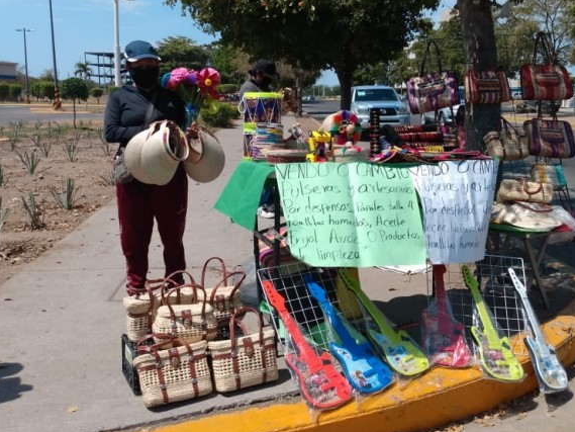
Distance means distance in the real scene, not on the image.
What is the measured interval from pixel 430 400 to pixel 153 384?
56.3 inches

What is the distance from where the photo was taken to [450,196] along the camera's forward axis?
3.79 m

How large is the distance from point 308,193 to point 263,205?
61.1 inches

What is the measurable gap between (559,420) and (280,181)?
6.52 feet

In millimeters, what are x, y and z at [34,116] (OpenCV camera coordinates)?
(-13032, -5138, 34441)

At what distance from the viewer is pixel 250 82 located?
5.73m

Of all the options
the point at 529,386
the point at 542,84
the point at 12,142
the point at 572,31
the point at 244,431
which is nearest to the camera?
the point at 244,431

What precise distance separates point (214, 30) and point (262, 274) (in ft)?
40.9

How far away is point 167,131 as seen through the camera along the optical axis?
3.79 meters

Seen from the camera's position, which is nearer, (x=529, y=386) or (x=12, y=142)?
(x=529, y=386)

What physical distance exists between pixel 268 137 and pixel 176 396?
1645 mm

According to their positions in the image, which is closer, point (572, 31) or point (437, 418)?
point (437, 418)

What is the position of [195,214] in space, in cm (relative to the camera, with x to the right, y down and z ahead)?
(-115, -2, 834)

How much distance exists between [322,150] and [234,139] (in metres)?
15.9

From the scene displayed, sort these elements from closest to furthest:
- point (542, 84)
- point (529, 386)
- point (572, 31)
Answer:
point (529, 386) < point (542, 84) < point (572, 31)

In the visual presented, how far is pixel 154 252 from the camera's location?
6567mm

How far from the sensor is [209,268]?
5.57 meters

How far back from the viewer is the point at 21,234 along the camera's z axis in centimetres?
745

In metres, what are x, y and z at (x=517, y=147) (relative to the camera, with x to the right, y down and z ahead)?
(1.77, -0.53, 4.95)

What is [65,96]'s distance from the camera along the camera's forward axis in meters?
40.4

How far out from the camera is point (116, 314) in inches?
188

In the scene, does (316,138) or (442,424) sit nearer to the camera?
(442,424)

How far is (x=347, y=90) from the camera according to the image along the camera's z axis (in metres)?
16.8
